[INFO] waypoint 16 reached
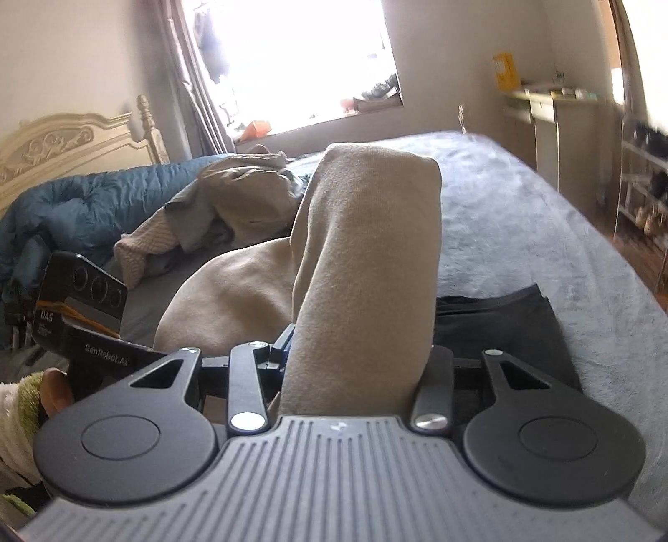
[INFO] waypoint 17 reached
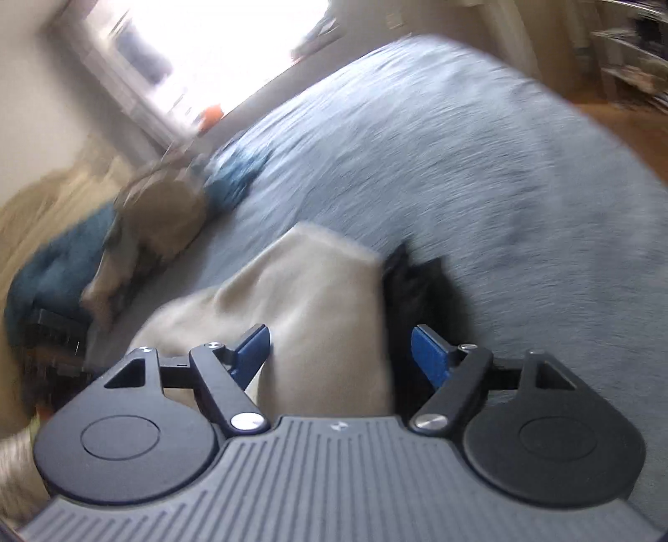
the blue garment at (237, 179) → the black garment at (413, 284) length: 57.5 centimetres
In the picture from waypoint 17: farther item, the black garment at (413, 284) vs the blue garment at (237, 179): the blue garment
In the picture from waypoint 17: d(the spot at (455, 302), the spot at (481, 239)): 5.3 centimetres
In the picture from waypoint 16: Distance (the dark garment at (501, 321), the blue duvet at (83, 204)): 145.4 centimetres
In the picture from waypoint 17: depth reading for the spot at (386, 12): 152.4 centimetres
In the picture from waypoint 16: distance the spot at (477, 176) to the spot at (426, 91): 157.3 centimetres
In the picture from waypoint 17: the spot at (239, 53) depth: 200.4 centimetres
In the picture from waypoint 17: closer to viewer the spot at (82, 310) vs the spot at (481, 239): the spot at (481, 239)
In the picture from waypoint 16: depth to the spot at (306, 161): 142.2 centimetres
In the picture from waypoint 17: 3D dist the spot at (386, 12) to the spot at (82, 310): 233.5 centimetres
